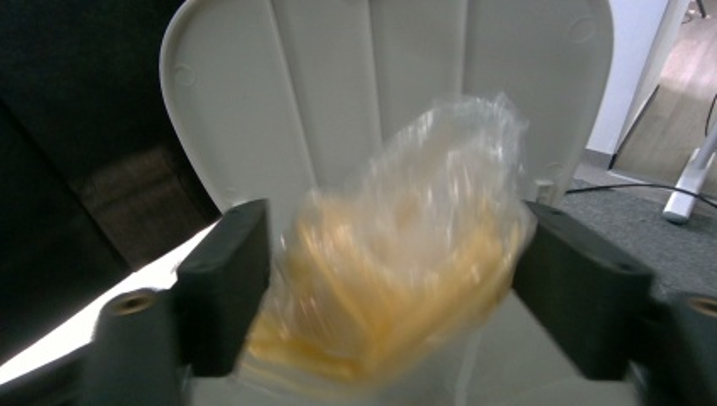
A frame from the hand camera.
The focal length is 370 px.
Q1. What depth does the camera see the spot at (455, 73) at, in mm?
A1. 136

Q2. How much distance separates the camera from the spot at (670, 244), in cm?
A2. 121.9

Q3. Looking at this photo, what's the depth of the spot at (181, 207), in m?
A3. 1.157

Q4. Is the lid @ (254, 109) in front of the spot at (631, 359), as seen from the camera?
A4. no

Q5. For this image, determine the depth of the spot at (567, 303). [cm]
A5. 7.4

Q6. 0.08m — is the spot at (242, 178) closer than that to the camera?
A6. no

